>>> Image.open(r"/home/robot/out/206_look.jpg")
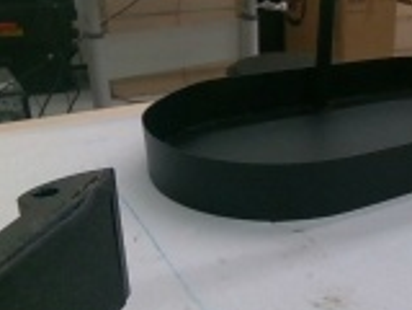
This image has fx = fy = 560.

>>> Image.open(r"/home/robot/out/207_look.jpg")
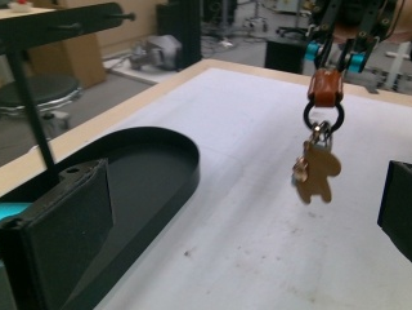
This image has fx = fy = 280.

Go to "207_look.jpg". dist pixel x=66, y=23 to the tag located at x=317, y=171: 10.2 inches
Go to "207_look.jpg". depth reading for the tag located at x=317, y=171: 8.0 inches
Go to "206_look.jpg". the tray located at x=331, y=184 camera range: 10.6 inches
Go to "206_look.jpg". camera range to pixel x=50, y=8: 103.6 inches
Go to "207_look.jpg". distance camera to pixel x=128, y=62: 103.3 inches
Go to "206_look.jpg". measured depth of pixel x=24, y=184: 13.1 inches
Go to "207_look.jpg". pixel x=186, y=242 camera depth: 11.3 inches
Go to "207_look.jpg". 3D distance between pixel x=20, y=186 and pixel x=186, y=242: 7.4 inches
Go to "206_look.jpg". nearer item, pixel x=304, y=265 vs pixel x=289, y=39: pixel x=304, y=265
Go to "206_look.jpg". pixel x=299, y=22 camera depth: 91.5 inches
